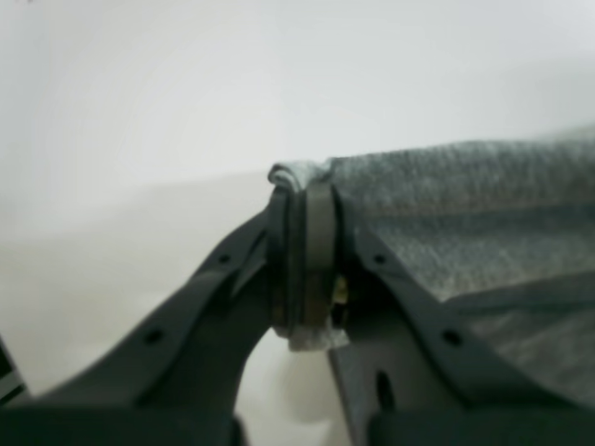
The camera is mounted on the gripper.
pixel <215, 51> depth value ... 17.2 centimetres
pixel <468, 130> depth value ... 14.6 centimetres
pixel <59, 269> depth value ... 24.9 centimetres
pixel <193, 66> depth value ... 17.7 centimetres
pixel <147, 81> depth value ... 18.7 centimetres
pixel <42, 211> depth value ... 23.7 centimetres
